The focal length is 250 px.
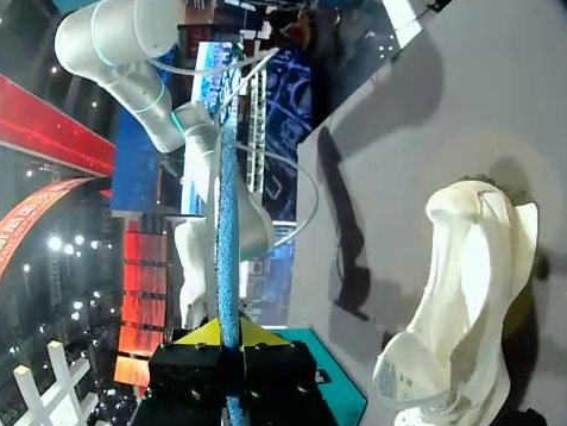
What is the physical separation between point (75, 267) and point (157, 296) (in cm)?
204.6

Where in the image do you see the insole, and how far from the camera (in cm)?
[227, 218], 9.9 cm

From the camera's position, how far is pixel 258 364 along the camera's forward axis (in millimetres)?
72

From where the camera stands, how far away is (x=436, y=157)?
0.961 ft

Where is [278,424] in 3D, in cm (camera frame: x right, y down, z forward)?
(0.2, 6.1, 5.4)

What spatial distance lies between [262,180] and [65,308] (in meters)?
4.994

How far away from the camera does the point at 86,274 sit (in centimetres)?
425.6

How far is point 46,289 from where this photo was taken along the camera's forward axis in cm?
304.0

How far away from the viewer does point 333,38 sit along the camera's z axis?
2.256 m

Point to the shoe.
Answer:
(460,300)

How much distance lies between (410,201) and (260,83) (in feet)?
8.260

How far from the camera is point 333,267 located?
0.608m

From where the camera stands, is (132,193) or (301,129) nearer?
(132,193)

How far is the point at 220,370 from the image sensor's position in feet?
0.225

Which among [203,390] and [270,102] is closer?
[203,390]

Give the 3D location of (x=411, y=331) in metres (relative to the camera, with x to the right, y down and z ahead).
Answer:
(0.107, 0.091, 0.167)

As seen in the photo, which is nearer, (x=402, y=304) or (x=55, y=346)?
(x=402, y=304)

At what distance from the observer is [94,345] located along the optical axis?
160.90 inches

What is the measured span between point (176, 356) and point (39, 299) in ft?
17.858
